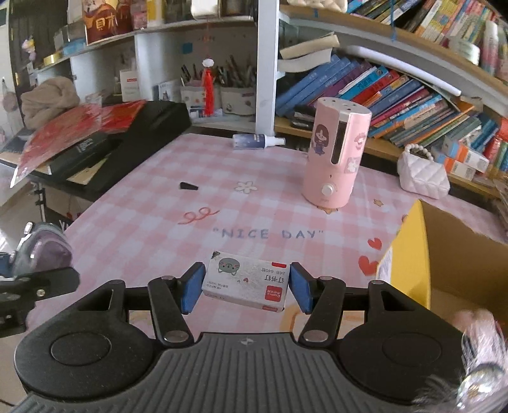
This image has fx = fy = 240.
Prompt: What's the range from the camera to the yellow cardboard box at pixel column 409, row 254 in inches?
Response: 7.0

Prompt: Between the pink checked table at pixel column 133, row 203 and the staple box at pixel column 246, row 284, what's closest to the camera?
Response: staple box

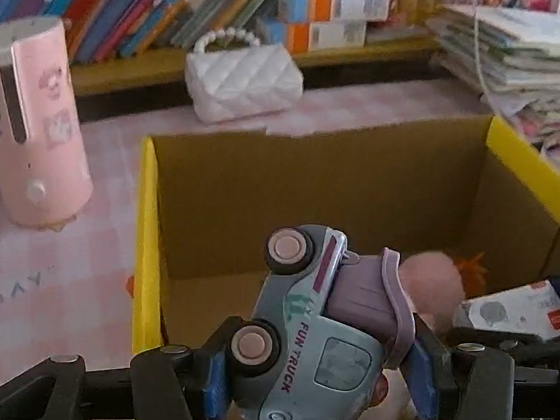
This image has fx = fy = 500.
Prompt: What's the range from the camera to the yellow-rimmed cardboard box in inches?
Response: 8.8

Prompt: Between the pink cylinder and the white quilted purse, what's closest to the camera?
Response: pink cylinder

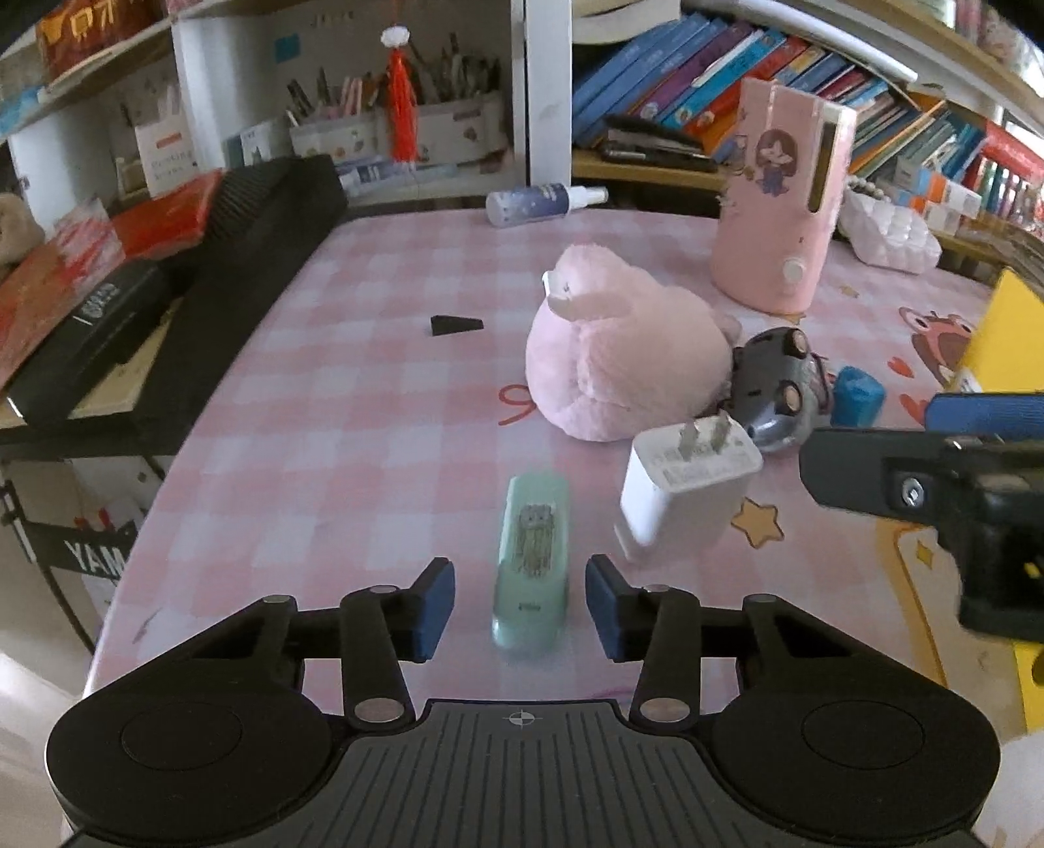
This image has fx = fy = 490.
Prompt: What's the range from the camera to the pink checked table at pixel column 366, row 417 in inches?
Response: 9.5

